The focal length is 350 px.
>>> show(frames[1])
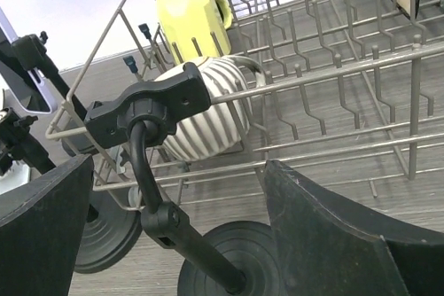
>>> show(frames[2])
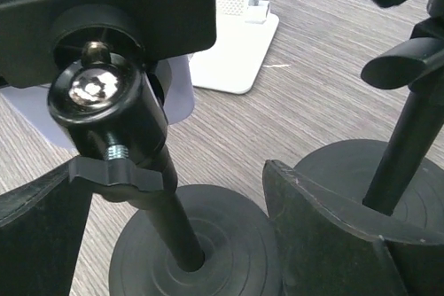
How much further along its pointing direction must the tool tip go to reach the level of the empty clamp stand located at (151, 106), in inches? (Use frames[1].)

Moving straight along its axis, the tool tip reaches the level of the empty clamp stand located at (151, 106) after 2.0 inches.

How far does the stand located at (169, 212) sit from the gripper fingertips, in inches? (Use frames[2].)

The gap between the jaw tips and the stand located at (169, 212) is about 0.8 inches.

